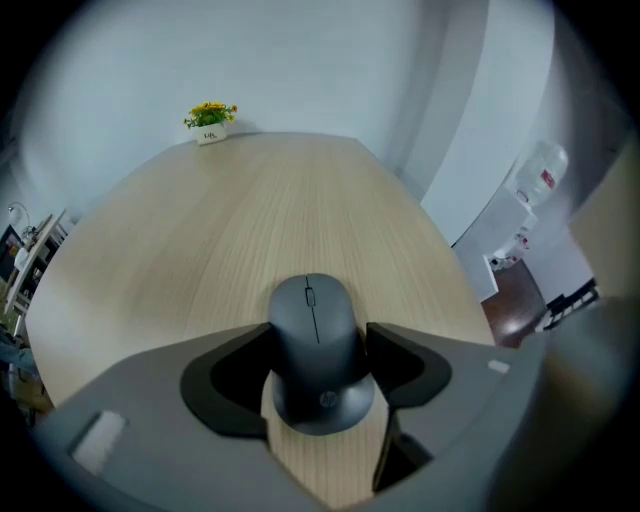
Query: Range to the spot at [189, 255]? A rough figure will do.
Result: 13 centimetres.
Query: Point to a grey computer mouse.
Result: [311, 312]
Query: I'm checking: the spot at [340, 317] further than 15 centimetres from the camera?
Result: No.
